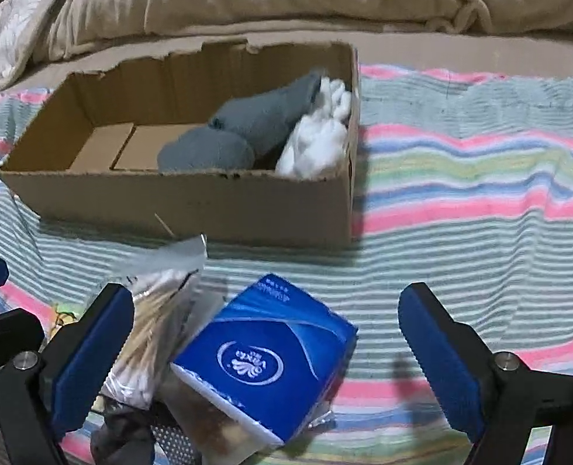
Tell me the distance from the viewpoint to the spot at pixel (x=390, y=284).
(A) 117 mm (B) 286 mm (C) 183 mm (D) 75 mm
C
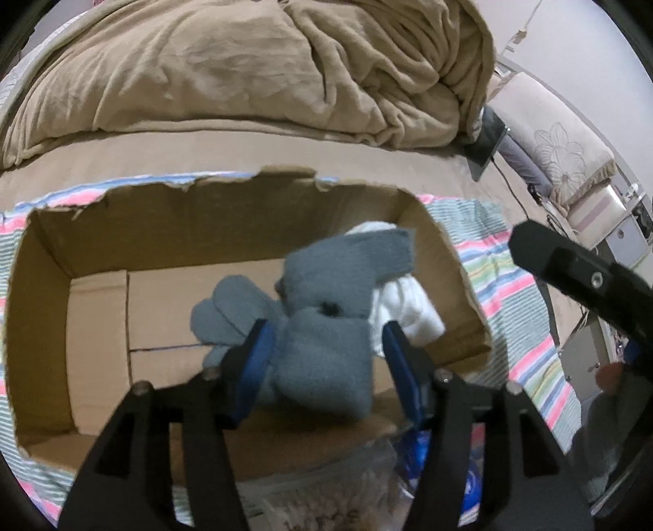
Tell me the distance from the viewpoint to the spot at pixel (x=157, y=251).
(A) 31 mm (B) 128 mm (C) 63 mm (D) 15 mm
B
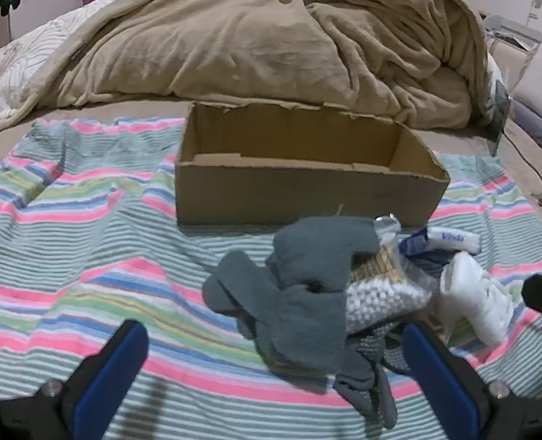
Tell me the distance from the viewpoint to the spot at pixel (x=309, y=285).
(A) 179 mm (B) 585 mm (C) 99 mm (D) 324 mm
A
